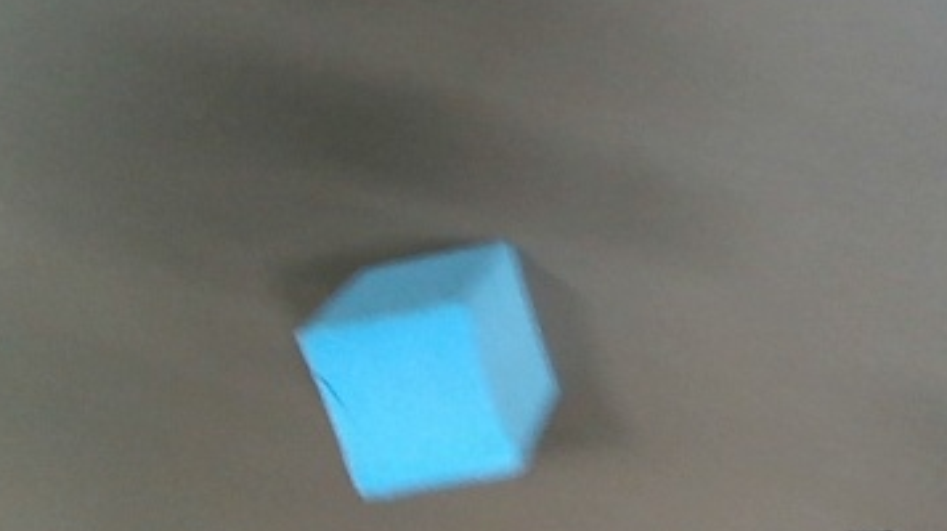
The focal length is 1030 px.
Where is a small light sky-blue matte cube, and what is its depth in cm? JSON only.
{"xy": [428, 359], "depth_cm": 31.9}
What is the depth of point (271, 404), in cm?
40.9
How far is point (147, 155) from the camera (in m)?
0.387
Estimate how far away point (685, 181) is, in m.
0.357
